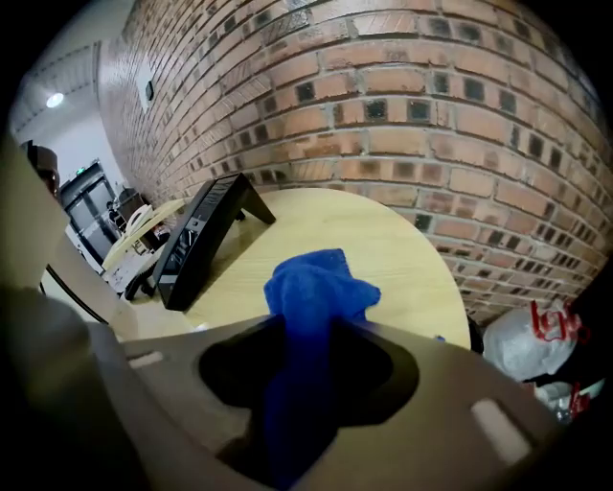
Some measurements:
- What distance is the table @ <393, 230> from the camera at? Answer in a sentence.
- From where the picture was taken, the table @ <393, 230> is about 187 millimetres away.
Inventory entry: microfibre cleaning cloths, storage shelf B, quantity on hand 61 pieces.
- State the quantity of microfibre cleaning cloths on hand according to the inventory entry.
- The entry lists 61 pieces on hand.
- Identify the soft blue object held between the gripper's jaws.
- It is a blue cloth.
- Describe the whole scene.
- A gripper holds a bright piece of blue fabric over a light wooden table with a rounded edge. A black desk device stands on the table next to a brick wall. White plastic bags with red ties sit at the lower right, and more of the room is visible on the left.
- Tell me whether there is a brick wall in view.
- Yes, a brick wall fills much of the background.
